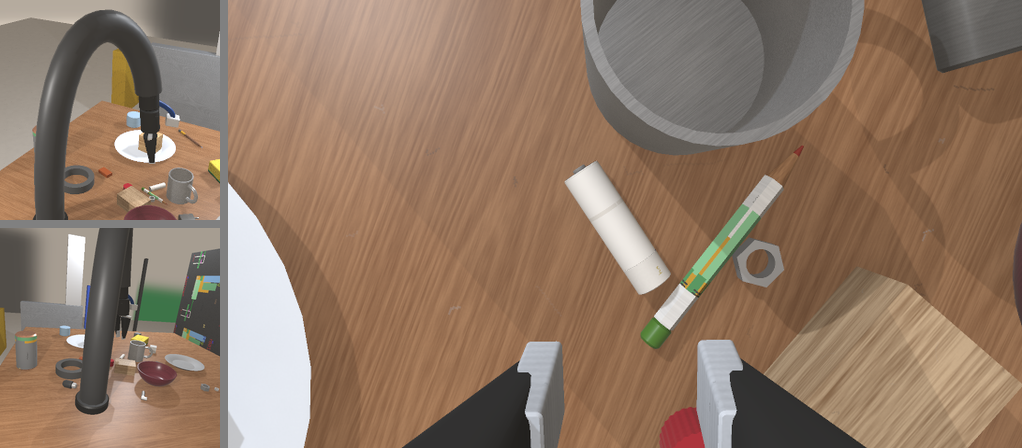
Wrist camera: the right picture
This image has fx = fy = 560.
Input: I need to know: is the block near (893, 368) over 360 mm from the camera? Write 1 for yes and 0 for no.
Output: 0
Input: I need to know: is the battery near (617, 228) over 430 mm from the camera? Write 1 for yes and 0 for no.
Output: 0
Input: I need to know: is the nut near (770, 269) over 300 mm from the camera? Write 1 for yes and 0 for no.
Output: 0
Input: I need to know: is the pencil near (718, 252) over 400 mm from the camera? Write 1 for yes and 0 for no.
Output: 0
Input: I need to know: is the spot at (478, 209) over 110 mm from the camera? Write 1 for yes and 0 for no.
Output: 1
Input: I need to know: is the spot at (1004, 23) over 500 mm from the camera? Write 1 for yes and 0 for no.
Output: 0
